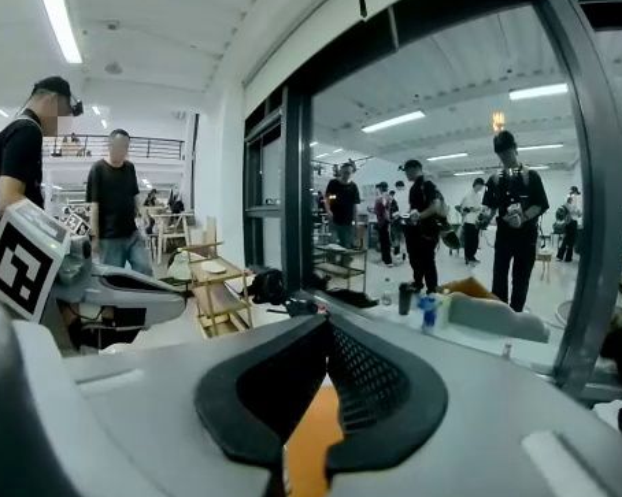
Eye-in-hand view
**For the point at 392,121 and the point at 256,75, which is farther from the camera? Reply in plain English.**
In terms of distance to the camera, between the point at 392,121 and the point at 256,75 the larger belongs to the point at 392,121.

**Is the point at 214,140 more remote from the camera than the point at 260,322? Answer yes or no.**
yes

**How much more depth does the point at 304,162 have than the point at 487,323, in cm? Reply in plain English.**
The distance from the camera to the point at 304,162 minus the distance to the point at 487,323 comes out to 59 centimetres.

**The point at 332,75 — depth, in cm? Reply in plain English.**
The point at 332,75 has a depth from the camera of 126 centimetres.

**What's the straight distance from the point at 214,140 over to the point at 332,75, in cm? Reply in plain English.**
distance from the point at 214,140 to the point at 332,75 is roughly 176 centimetres

